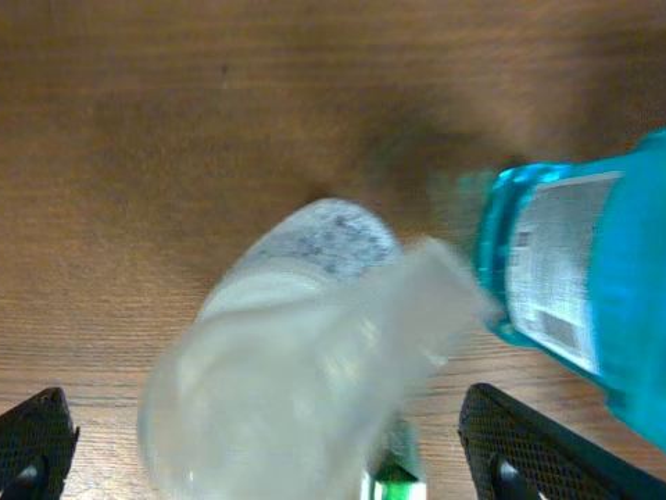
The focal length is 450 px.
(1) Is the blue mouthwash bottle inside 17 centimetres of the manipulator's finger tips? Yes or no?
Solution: Yes
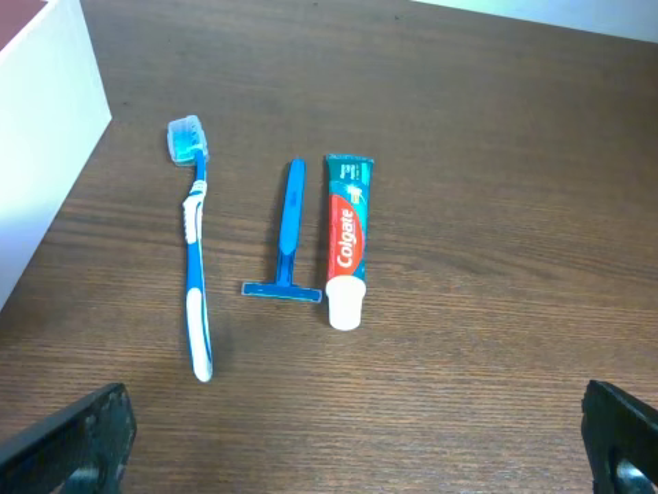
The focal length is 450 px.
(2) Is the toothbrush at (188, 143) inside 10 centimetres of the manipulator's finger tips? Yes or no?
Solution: No
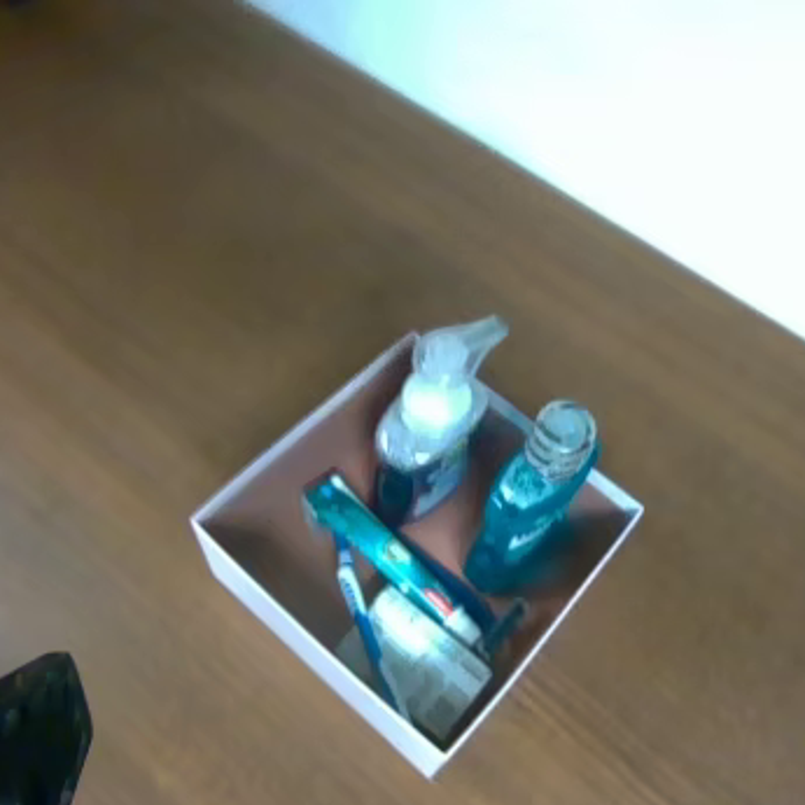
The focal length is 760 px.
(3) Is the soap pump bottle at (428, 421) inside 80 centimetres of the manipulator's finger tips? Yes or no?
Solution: Yes
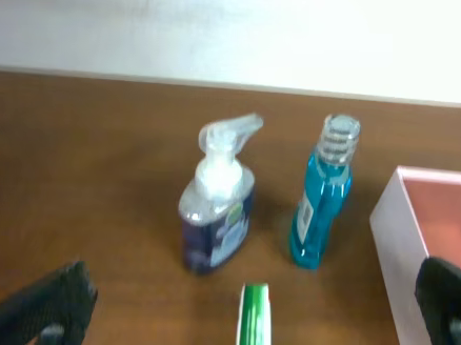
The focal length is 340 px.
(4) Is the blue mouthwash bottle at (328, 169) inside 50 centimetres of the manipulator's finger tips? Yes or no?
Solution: Yes
